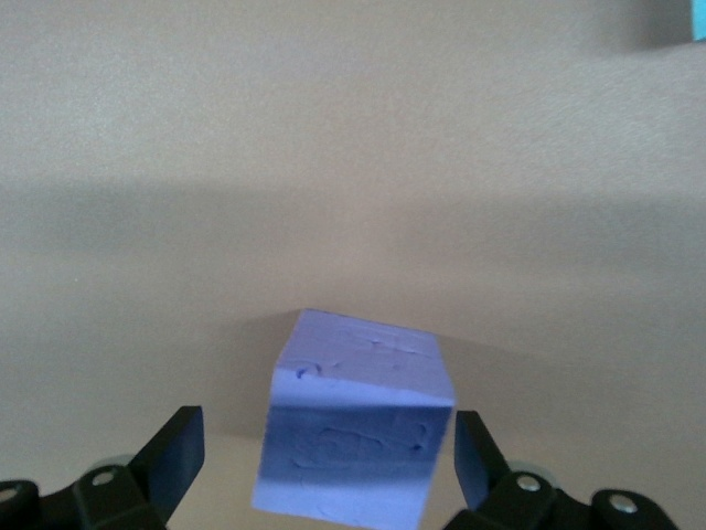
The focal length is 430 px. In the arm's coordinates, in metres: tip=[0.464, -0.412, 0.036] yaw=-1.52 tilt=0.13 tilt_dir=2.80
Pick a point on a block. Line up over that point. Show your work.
Block: pixel (361, 392)
Where the gripper would land: (329, 431)
Offset right in the image ~ 0.013 m
Offset up in the image ~ 0.027 m
Image right, in the arm's axes = (cos(yaw), sin(yaw)) = (cos(-1.52), sin(-1.52)) = (0.051, -0.999)
Image up, in the arm's axes = (-sin(yaw), cos(yaw)) = (0.999, 0.051)
Move = offset right * image right + offset up * image up = 0.013 * (0.051, -0.999) + 0.027 * (0.999, 0.051) = (0.028, -0.012) m
Target = tip + move = (0.464, -0.412) + (0.028, -0.012) = (0.492, -0.424) m
Distance to move = sqrt(0.028**2 + (-0.012)**2) = 0.030 m
Already lined up (within 0.02 m)? 0.030 >= 0.02, so no
